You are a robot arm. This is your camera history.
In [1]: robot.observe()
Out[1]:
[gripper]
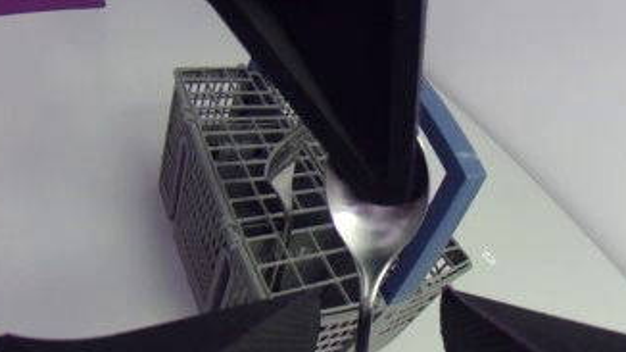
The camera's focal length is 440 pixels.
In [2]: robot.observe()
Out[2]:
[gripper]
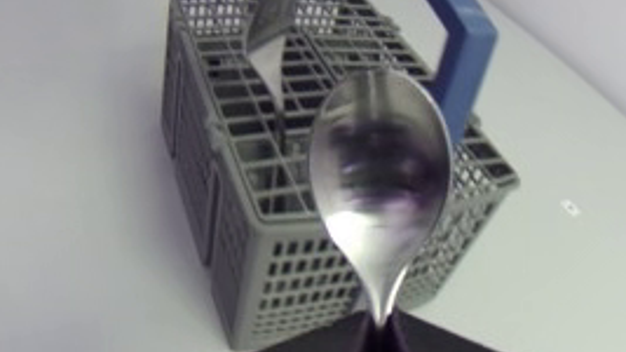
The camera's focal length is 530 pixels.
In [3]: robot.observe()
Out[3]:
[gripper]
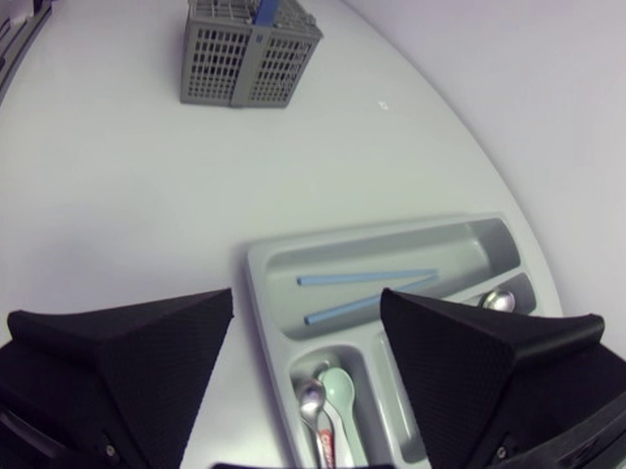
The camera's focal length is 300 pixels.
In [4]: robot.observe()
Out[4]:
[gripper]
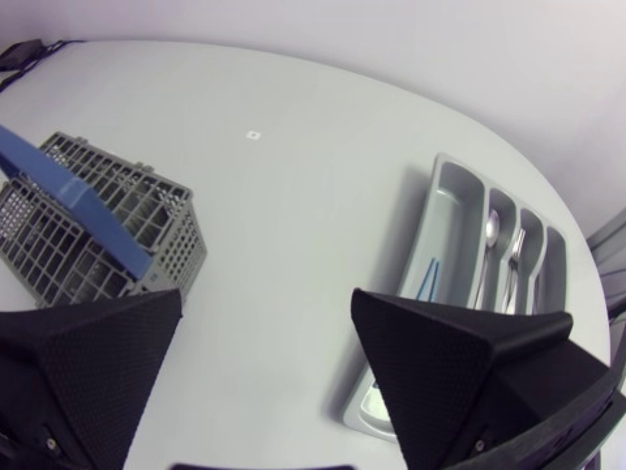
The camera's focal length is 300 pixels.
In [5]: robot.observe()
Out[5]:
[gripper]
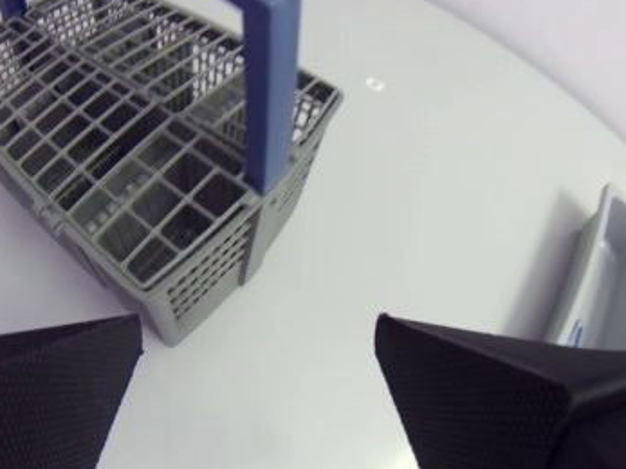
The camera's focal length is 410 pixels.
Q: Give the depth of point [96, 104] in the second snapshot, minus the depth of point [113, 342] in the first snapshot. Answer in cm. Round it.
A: 35
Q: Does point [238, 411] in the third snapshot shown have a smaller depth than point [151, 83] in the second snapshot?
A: Yep.
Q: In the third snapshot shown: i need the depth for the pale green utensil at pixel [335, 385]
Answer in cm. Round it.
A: 22
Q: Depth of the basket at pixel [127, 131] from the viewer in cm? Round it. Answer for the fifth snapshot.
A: 17
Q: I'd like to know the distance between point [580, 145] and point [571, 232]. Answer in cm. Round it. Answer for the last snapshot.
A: 16
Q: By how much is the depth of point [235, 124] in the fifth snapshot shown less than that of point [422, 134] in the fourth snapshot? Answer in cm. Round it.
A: 30
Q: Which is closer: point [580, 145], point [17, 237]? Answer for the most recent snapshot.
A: point [17, 237]
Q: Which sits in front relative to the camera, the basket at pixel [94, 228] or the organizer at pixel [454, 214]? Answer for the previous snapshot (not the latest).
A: basket
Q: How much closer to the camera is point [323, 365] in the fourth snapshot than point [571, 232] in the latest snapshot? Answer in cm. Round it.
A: 9
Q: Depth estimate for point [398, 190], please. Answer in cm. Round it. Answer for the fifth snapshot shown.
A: 34
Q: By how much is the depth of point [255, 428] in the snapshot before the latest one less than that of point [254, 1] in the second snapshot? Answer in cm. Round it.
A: 11
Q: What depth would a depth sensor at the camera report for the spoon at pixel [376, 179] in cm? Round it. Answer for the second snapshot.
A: 12
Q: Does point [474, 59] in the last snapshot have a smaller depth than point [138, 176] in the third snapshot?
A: Nope.
